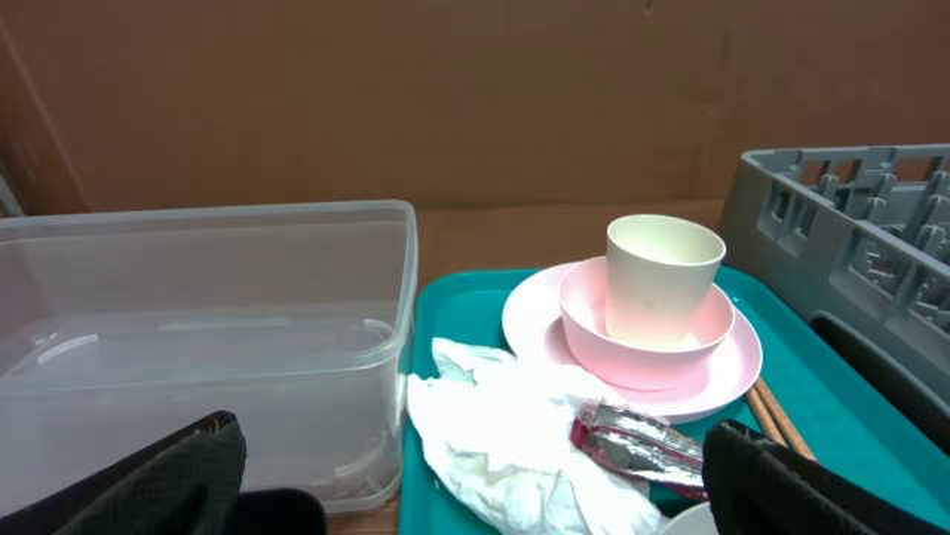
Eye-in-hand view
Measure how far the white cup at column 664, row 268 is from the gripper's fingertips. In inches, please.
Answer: 9.5
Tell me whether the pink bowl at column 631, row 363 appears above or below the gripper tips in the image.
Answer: above
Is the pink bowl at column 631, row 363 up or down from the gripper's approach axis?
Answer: down
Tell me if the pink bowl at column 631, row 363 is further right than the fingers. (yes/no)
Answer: yes
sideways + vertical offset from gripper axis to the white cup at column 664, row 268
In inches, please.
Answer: right: 4.6, down: 2.4
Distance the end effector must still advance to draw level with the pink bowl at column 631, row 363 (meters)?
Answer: 0.174
